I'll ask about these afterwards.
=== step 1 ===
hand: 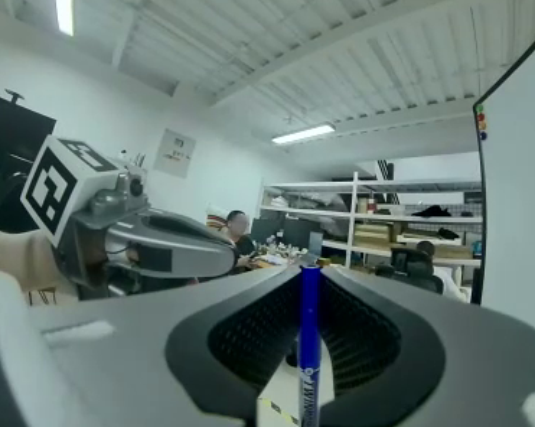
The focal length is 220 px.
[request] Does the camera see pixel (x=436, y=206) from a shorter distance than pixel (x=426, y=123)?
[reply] yes
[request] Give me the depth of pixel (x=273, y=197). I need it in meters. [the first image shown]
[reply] Pixel (x=273, y=197) has a depth from the camera of 4.02 meters.
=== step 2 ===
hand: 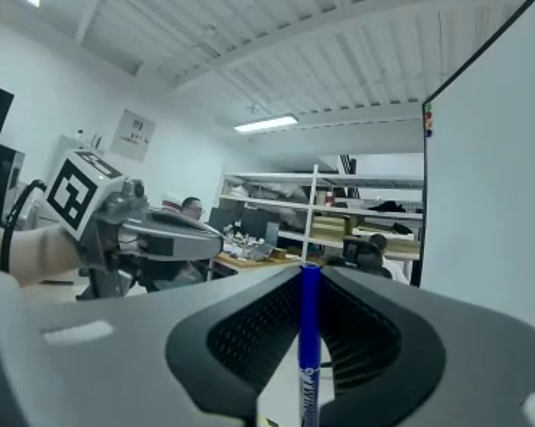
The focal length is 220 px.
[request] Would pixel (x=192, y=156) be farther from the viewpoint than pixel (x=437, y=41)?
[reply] yes
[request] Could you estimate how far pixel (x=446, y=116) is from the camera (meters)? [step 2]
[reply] Along the camera's viewing axis, pixel (x=446, y=116) is 0.47 meters out.
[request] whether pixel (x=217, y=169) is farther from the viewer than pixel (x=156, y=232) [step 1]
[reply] yes
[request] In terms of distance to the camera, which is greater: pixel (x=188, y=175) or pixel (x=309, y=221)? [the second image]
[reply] Of pixel (x=188, y=175) and pixel (x=309, y=221), the more remote from the camera is pixel (x=188, y=175).
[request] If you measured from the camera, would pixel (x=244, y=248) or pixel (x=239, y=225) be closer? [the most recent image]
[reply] Of pixel (x=244, y=248) and pixel (x=239, y=225), the camera is closer to pixel (x=244, y=248).
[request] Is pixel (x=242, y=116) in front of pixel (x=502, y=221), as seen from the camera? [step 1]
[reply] no
